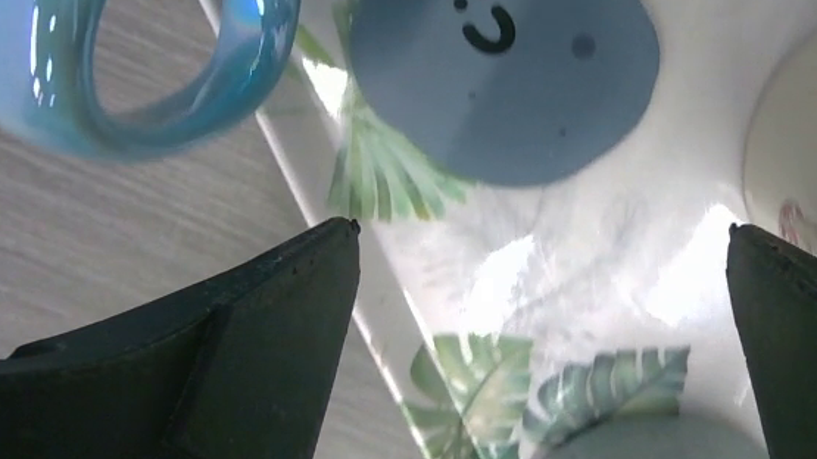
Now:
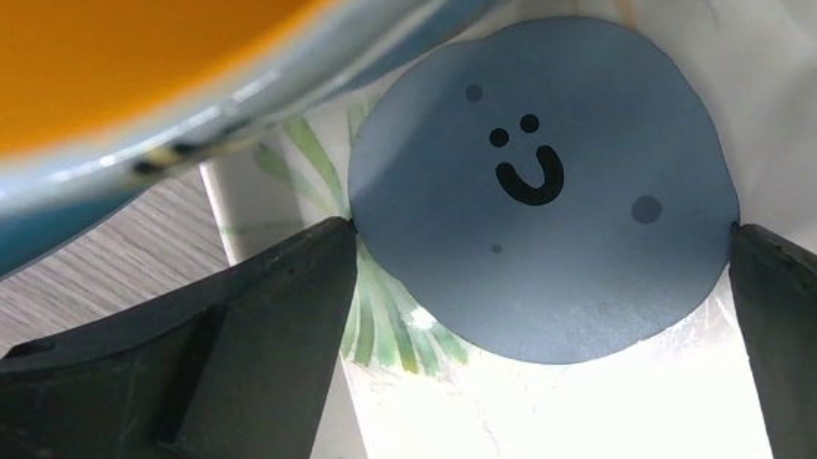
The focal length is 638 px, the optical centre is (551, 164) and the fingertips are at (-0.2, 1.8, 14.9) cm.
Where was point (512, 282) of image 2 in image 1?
[490, 122]
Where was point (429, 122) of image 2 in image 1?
[405, 0]
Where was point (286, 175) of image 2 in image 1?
[300, 77]
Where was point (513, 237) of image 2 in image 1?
[483, 84]
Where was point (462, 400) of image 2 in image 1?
[470, 238]
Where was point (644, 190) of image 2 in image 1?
[579, 31]
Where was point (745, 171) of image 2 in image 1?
out of view
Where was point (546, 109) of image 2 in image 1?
out of view
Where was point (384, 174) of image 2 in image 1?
[377, 45]
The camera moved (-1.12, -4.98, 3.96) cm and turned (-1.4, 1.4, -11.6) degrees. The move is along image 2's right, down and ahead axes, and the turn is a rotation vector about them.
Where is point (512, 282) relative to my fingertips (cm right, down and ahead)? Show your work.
Match in image 1: (490, 122)
Lens distortion: small
With the camera's turn undone = (490, 122) rotated by (1.4, -1.4, 11.6) degrees = (486, 93)
Shift in y = 93 - 282 = -189 px
Pixels from centre = 93 - 164 = -71 px
Depth = (focal length * move down - pixels from centre * move ahead) / shift = (638 * (-4.98) - (-71) * 3.96) / (-189) = (-3177.24 - (-281.16)) / (-189) = -2896.08 / (-189) = 15.3 cm
Right of the camera = (x - centre x) * depth / focal length = (512 - 551) * 15.3 / 638 = -0.9 cm
Down from the camera = (y - centre y) * depth / focal length = (282 - 164) * 15.3 / 638 = 2.8 cm
Offset = (right, down, depth) - fingertips = (-0.9, 2.8, 15.3) - (-0.2, 1.8, 14.9) = (-0.7, 1.0, 0.4) cm
Between the fingers? yes
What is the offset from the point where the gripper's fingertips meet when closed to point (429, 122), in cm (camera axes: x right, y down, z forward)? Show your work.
Match in image 1: (405, 0)
Lens distortion: small
With the camera's turn undone = (405, 0) rotated by (1.4, -1.4, 11.6) degrees = (426, -46)
Shift in y = -46 - 122 = -168 px
Pixels from centre = -46 - 164 = -210 px
Depth = (focal length * move down - pixels from centre * move ahead) / shift = (638 * (-4.98) - (-210) * 3.96) / (-168) = (-3177.24 - (-831.6)) / (-168) = -2345.64 / (-168) = 14.0 cm
Right of the camera = (x - centre x) * depth / focal length = (429 - 551) * 14.0 / 638 = -2.7 cm
Down from the camera = (y - centre y) * depth / focal length = (122 - 164) * 14.0 / 638 = -0.9 cm
Offset = (right, down, depth) - fingertips = (-2.7, -0.9, 14.0) - (-0.2, 1.8, 14.9) = (-2.5, -2.7, -0.9) cm
Between the fingers? no
